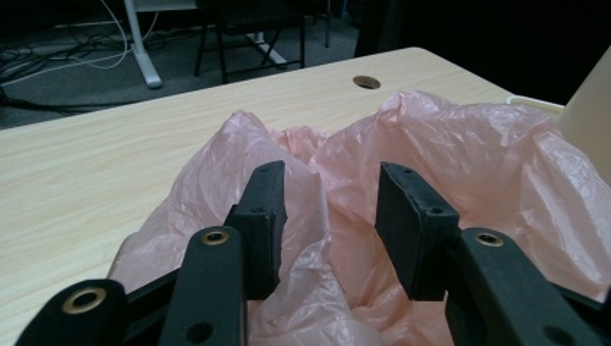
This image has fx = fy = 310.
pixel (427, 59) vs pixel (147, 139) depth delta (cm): 28.8
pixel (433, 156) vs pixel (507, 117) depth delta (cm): 2.4
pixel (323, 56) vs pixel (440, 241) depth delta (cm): 202.0
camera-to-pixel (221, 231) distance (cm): 7.2
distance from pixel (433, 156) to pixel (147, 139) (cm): 32.6
